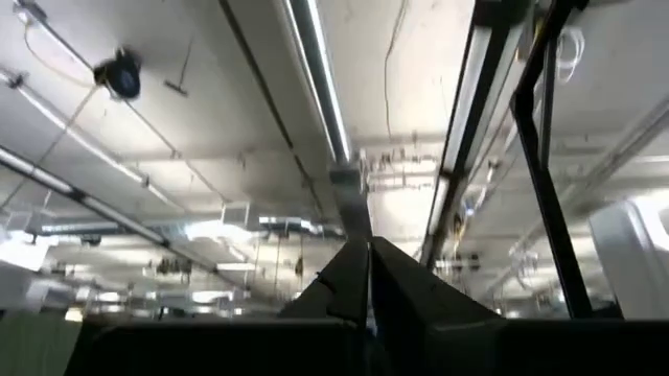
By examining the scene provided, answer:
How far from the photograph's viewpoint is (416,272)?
0.255ft

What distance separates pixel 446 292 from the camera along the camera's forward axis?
67 millimetres

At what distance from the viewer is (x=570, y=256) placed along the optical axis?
0.69 meters

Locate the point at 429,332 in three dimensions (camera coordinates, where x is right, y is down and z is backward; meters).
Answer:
(0.015, 0.024, -0.056)

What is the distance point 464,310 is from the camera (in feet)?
0.20

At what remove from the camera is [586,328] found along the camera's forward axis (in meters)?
0.04

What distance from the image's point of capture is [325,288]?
6.9 cm

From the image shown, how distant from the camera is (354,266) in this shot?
0.08 metres

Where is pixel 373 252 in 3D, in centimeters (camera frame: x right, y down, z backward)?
(1.0, 1.7, -9.3)

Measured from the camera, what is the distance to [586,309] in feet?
2.15

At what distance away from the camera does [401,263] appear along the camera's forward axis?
8.3 centimetres
